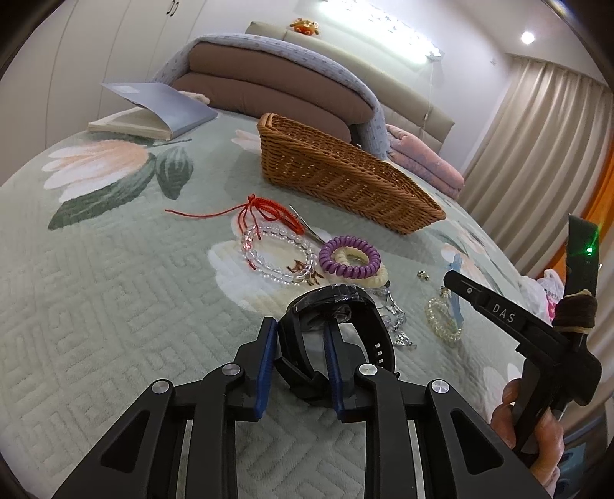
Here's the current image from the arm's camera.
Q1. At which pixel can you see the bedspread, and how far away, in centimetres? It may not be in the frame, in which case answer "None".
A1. (115, 307), 9.6 centimetres

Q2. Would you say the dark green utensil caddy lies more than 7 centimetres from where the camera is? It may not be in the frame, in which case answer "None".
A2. None

